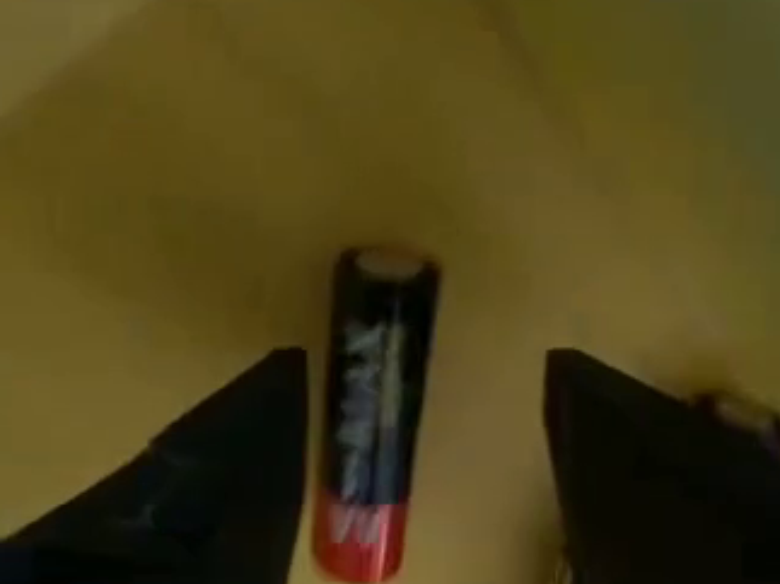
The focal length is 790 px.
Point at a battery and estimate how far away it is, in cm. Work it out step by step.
Pixel: (385, 276)
Endpoints: (325, 412), (419, 420)
Span in pixels = √((419 - 325)² + (420 - 412)²) = 94 px
Actual span ≈ 1.4 cm
Depth = focal length × actual span / span in pixels = 790 × 1.4 / 94 = 11.8 cm
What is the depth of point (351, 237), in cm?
11.6
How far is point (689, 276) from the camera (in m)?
0.12
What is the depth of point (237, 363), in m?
0.12
